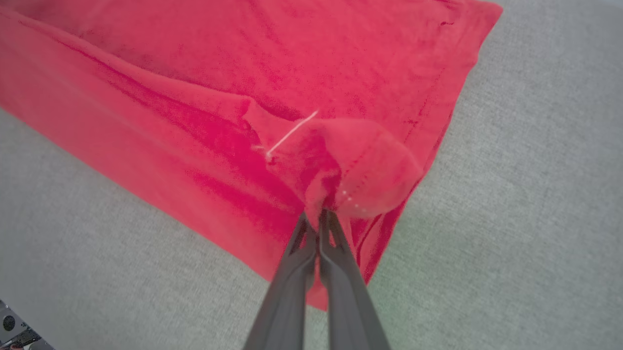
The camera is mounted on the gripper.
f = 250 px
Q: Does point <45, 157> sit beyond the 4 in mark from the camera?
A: yes
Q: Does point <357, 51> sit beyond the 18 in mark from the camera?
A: no
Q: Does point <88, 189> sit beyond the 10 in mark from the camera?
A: no
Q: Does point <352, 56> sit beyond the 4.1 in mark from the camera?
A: yes
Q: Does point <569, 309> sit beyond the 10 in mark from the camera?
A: no
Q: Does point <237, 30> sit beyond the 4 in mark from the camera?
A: yes
